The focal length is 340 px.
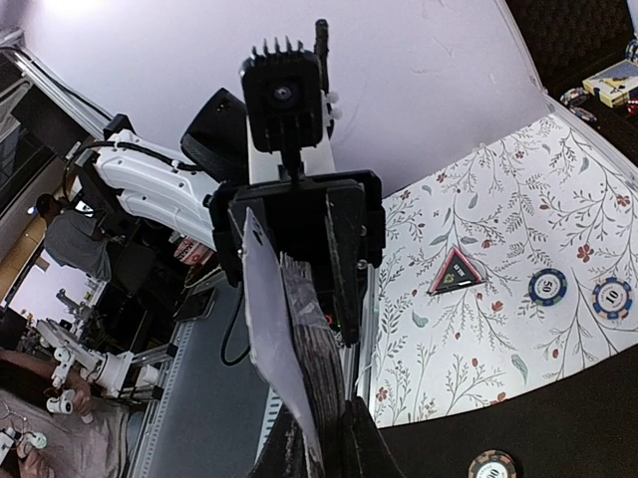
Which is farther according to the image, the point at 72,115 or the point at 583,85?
the point at 72,115

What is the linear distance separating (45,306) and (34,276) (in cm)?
33.8

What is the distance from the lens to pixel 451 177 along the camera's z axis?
458mm

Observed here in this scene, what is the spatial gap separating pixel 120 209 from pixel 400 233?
0.391m

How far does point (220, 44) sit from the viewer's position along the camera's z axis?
445 mm

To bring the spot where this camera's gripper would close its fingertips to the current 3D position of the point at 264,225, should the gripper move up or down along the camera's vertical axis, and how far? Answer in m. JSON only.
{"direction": "up", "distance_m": 0.058}

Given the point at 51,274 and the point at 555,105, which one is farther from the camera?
the point at 51,274

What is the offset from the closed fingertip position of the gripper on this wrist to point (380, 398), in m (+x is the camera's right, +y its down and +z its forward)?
(0.061, 0.117, 0.233)

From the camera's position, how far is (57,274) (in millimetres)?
2649

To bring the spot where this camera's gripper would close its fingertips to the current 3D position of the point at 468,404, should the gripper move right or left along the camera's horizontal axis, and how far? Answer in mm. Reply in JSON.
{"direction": "right", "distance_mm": 130}

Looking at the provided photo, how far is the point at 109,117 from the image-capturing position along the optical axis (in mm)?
545

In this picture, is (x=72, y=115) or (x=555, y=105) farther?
(x=72, y=115)

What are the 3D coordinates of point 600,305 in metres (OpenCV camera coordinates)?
(0.240, 0.058, 0.219)

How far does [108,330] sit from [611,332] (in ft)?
11.107

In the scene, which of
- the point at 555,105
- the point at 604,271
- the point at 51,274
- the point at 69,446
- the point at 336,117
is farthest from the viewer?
the point at 51,274

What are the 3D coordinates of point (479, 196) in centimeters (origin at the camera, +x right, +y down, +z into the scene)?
(20.2, -5.2, 39.9)

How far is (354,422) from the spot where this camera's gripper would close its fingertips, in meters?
0.025

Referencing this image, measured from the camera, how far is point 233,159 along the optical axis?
0.244 m

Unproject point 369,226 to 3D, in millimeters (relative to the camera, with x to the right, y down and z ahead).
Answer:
(29, -7, 205)

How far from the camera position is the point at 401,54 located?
1.412ft

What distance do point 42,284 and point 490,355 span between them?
359.1 cm

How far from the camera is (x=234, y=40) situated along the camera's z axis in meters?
0.439

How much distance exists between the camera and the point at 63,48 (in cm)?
44.0

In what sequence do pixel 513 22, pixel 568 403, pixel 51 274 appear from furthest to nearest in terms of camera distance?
pixel 51 274
pixel 513 22
pixel 568 403

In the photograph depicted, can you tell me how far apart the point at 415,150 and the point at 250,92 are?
446mm

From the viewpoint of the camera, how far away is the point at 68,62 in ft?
1.511

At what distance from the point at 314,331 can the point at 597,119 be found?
444 millimetres
